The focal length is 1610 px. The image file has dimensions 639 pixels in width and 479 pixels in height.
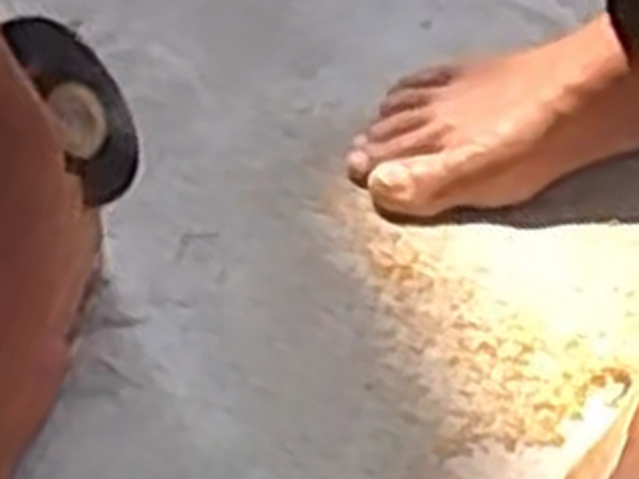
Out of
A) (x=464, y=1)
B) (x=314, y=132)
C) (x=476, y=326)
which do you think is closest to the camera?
(x=476, y=326)

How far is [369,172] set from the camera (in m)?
0.72

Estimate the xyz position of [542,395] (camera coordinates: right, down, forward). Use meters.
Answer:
(0.087, 0.060, 0.630)

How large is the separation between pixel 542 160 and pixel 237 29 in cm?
20.5

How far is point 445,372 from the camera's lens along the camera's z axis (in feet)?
2.09

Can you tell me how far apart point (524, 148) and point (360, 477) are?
19.7cm

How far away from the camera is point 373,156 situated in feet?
2.39

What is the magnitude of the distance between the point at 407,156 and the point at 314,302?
0.09 m

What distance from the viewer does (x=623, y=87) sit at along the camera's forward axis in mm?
724

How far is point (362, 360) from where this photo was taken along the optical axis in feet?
2.09

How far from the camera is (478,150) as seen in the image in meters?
0.72

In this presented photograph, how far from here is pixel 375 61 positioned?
810mm

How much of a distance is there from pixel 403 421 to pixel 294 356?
5.6 cm

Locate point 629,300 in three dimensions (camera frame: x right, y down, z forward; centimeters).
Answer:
(13.1, 2.5, 68.1)

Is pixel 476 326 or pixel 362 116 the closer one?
pixel 476 326

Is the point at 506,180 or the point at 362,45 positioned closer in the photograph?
the point at 506,180

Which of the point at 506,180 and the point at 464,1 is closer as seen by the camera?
the point at 506,180

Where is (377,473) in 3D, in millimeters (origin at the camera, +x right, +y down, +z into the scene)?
(21, 85, 587)

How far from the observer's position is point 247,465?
0.59 meters

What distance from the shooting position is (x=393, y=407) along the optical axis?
2.028 ft

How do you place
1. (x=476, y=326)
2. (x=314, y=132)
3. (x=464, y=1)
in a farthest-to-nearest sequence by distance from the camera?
(x=464, y=1) > (x=314, y=132) > (x=476, y=326)

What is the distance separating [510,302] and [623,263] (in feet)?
0.20

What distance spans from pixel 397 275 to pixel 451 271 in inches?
0.95
